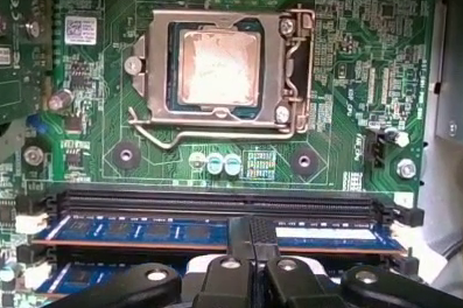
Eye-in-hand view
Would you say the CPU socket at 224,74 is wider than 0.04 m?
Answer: yep
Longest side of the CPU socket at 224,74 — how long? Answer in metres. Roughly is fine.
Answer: 0.07
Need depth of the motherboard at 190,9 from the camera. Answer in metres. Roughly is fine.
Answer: 0.18
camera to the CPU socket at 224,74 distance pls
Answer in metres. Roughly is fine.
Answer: 0.19
